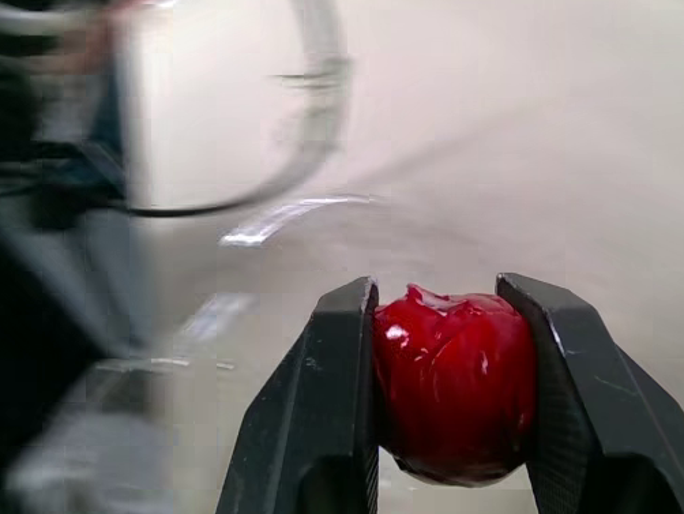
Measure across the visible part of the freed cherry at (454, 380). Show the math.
True size: about 2.7 cm
Edges: (454, 295), (454, 484)
Size in the image = 484 - 295 = 189 px
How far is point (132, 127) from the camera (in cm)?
47.6
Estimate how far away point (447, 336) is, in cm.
7.3
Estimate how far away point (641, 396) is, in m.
0.062
